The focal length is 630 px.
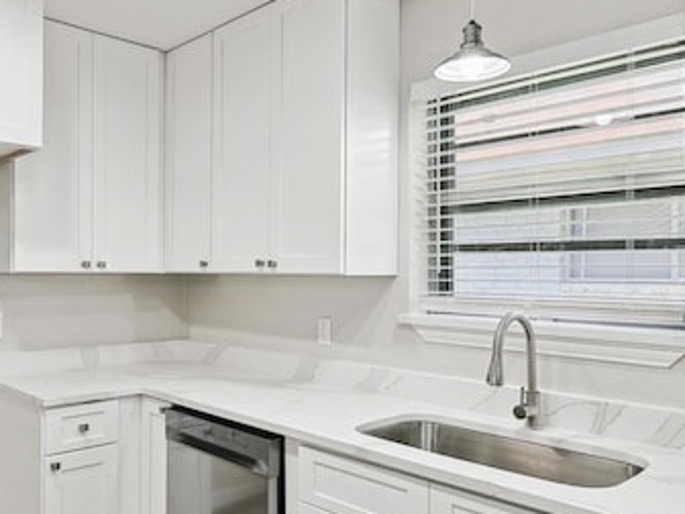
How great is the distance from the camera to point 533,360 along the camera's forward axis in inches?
77.3

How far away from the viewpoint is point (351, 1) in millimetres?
2302

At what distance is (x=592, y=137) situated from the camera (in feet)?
6.91

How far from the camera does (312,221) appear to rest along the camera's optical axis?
2346mm

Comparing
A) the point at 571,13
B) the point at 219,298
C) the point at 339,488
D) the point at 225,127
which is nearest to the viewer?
the point at 339,488

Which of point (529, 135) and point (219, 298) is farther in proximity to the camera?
point (219, 298)

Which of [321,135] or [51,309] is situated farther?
[51,309]

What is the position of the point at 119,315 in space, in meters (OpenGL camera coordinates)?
(-1.16, -0.30, -3.09)

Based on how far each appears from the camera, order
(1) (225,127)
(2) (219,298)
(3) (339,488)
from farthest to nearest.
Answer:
(2) (219,298), (1) (225,127), (3) (339,488)

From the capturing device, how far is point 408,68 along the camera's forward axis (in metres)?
2.48

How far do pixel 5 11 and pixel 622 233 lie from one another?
2213 mm

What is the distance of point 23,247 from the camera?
96.7 inches

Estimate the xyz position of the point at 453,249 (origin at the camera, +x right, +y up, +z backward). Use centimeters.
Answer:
(40, 2, -242)

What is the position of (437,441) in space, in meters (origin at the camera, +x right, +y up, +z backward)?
(0.31, -0.63, -2.15)

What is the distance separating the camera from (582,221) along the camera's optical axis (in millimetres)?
2123

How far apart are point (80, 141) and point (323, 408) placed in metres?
1.62

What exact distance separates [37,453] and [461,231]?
5.86 feet

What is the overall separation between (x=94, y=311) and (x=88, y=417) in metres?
0.82

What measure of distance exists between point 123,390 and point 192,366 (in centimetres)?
71

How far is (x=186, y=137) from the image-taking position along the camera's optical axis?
291cm

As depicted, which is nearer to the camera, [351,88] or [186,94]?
[351,88]

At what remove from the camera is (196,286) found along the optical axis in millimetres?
3359

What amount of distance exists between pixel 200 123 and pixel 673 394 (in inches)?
82.5
